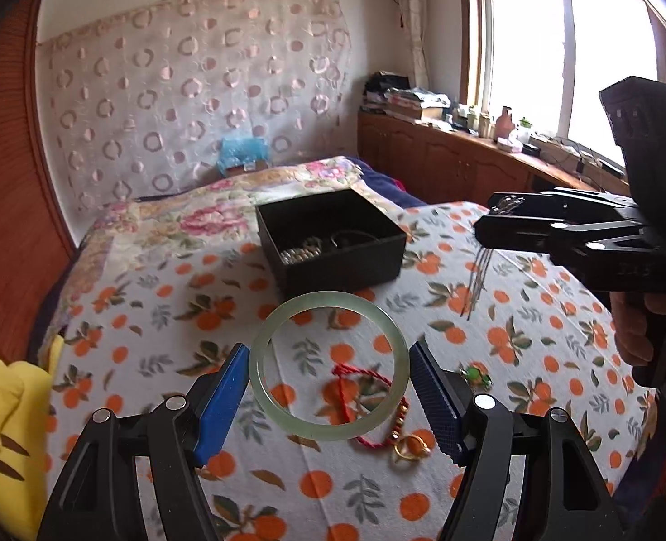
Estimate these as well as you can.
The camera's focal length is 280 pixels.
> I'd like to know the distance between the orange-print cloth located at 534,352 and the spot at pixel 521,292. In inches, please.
roughly 3.6 in
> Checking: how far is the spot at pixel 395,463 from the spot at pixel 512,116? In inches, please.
roughly 68.7 in
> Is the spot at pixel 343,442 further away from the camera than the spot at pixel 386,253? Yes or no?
no
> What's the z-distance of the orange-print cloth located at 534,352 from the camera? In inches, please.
roughly 8.6 in
